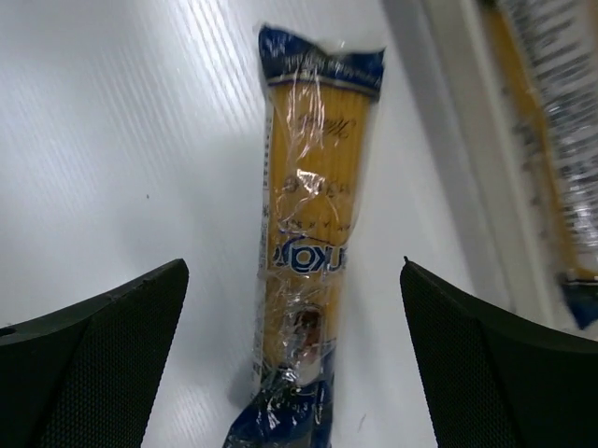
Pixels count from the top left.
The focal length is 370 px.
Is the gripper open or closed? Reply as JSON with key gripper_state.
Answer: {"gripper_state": "open"}
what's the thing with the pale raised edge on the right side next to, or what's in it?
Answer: It holds at least one clear-wrapped item with orange-yellow and dark blue colouring.
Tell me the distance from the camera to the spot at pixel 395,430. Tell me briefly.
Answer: About 12 in.
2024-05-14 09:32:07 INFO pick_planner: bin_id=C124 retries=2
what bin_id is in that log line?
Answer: C124
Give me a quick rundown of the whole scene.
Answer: A long, thin packet in clear wrap, orange-yellow with dark blue ends, lies on a pale surface between two black gripper fingers. On the right is a pale edge with similar wrapped packaging beyond it, out of focus.
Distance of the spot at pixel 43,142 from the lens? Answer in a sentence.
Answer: I'd say 8 in.
